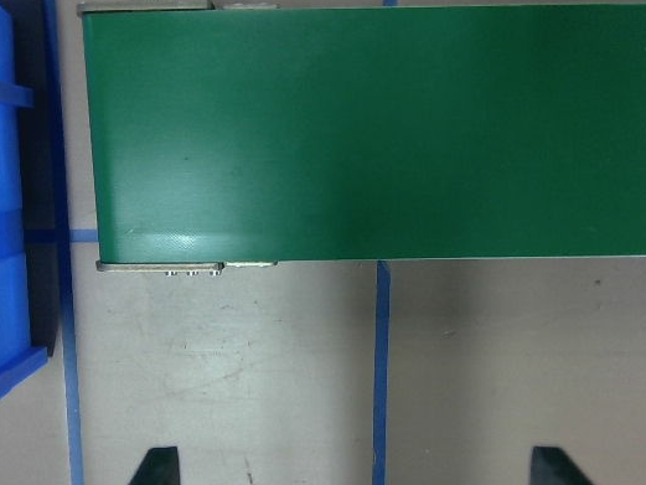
Q1. Depth reading at point (226, 143) in centimeters?
A1. ~35 cm

Q2. distance camera point (403, 481)
[centimeters]
A2. ~46 cm

Q3. How far from point (316, 146) is point (393, 423) in centimeters?
A3. ~23 cm

Q4. Roughly how far is point (443, 65) from point (434, 273) in the actual scene in centimeters?
A4. ~16 cm

Q5. Where along the depth axis is point (443, 65), counting from the camera in centimeters?
A5. ~35 cm

Q6. How far away does point (316, 146) sit from the point where this was shot in centimeters?
A6. ~35 cm

Q7. Could you estimate how far point (434, 273) is from the camera in centimeters?
A7. ~43 cm

